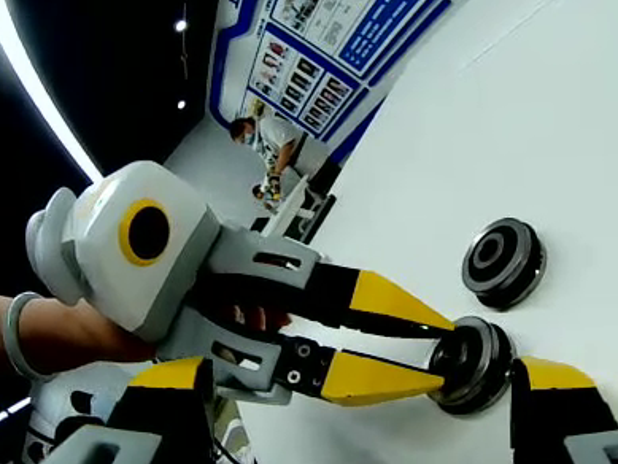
**Question:** Given the spot at pixel x=550, y=305 and the spot at pixel x=404, y=89, return the one farther from the camera.
**Answer:** spot at pixel x=404, y=89

**Question:** Say whether the metal wheel seen at x=475, y=363 is located less than 50 millimeters from the camera that shot this. Answer yes or no.
**Answer:** no

**Question:** In this image, which is closer: the spot at pixel x=494, y=156 or the spot at pixel x=456, y=394?
**Answer:** spot at pixel x=456, y=394

**Question:** Quick one: depth of the spot at pixel x=121, y=207? I need it in mm.
**Answer:** 128

**Question:** Report the depth value at the spot at pixel x=316, y=391. I need it in mm.
**Answer:** 125

**Question:** What's the depth of the spot at pixel x=531, y=383 in this frame? I need it in mm.
**Answer:** 101

**Question:** how far is the spot at pixel x=494, y=156 from the metal wheel seen at x=475, y=363 in real life
I need it in mm.
**Answer:** 173

